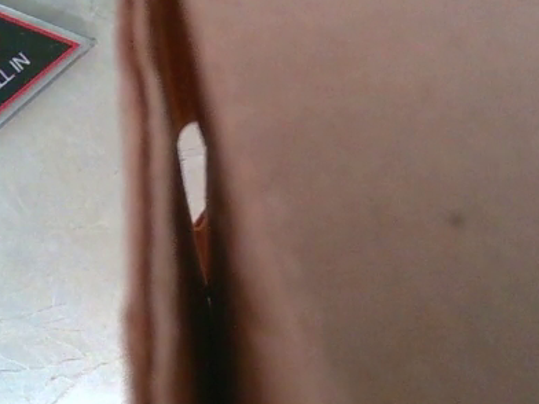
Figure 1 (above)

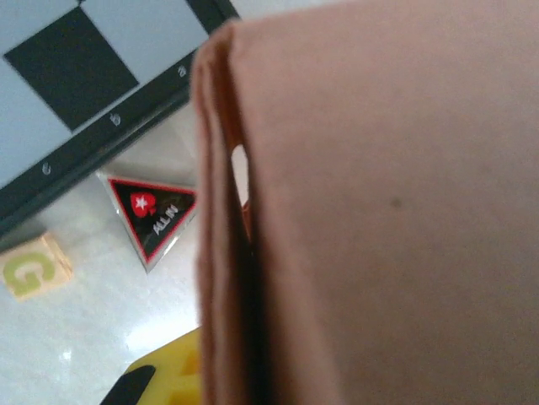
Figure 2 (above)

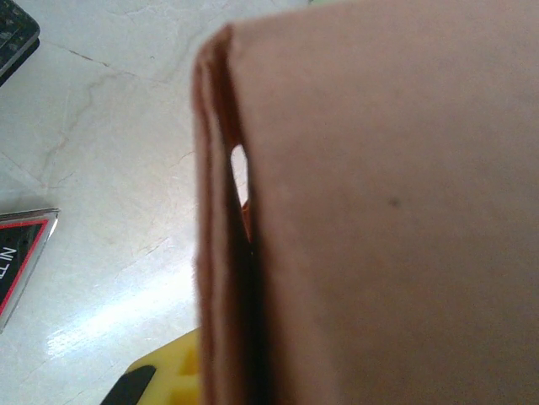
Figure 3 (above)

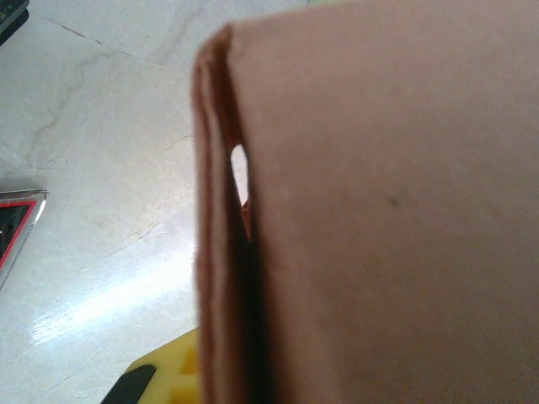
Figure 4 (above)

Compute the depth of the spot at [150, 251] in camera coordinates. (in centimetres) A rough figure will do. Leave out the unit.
21

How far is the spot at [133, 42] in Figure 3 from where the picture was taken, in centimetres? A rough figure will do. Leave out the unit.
17

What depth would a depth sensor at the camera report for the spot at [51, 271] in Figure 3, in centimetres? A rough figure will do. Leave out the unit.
18

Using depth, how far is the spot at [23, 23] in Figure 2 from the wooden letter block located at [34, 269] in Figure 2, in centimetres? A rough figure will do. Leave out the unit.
13

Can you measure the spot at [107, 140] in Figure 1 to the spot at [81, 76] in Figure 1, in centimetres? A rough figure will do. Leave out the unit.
3

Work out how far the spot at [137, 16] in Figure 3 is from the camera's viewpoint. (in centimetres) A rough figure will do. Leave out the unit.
17

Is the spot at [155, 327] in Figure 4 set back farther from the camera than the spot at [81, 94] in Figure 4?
yes

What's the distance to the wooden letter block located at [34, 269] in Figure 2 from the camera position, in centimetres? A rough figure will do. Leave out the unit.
18

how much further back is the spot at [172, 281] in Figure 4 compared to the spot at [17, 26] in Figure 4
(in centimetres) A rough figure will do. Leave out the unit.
8

